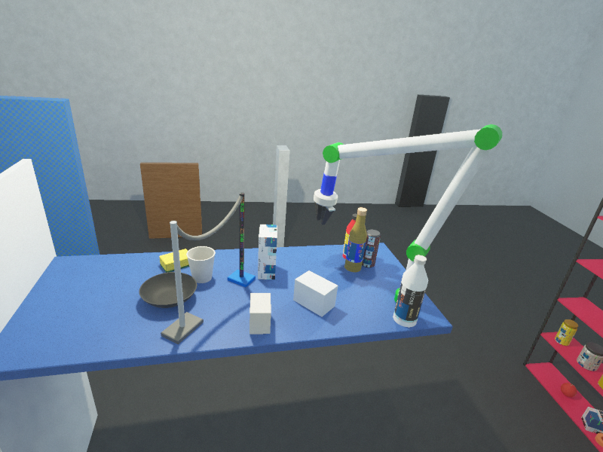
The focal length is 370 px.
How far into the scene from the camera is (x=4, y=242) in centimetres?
95.4

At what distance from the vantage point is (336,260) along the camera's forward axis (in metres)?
1.360

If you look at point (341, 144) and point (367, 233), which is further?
point (367, 233)

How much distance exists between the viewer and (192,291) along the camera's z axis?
1.089 meters

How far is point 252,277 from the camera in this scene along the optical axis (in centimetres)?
119.4

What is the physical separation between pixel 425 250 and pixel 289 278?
450mm

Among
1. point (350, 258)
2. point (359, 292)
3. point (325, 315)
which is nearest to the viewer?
point (325, 315)

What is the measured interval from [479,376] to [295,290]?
145.9cm

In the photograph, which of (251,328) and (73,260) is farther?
(73,260)

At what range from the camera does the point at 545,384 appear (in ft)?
6.431

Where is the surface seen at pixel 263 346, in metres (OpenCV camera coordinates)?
(-0.099, 0.314, 0.955)

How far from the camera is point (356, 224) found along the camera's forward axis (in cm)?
123.7

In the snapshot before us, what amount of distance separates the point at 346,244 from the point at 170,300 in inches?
24.94

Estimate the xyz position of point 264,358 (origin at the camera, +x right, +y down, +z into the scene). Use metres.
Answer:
(-0.202, 0.720, 1.978)

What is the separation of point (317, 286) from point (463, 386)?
1342 millimetres

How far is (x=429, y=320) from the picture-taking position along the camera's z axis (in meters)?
1.093

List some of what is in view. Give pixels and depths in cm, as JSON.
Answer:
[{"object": "cup", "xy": [201, 267], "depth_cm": 113.3}, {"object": "sponge", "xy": [169, 263], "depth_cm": 119.6}, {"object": "bottle", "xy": [411, 294], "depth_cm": 100.9}, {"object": "box", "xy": [315, 293], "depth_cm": 105.6}]

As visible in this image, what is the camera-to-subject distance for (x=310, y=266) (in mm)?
1309
